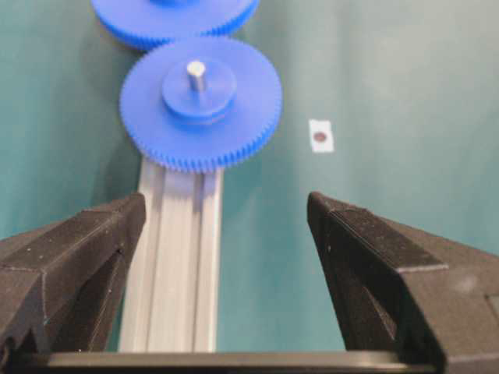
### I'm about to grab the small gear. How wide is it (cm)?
About 12.1 centimetres, judging by the image.

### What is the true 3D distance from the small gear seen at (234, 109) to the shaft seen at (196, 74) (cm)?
Close to 3.8 centimetres.

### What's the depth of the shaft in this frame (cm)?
Around 34.8 centimetres.

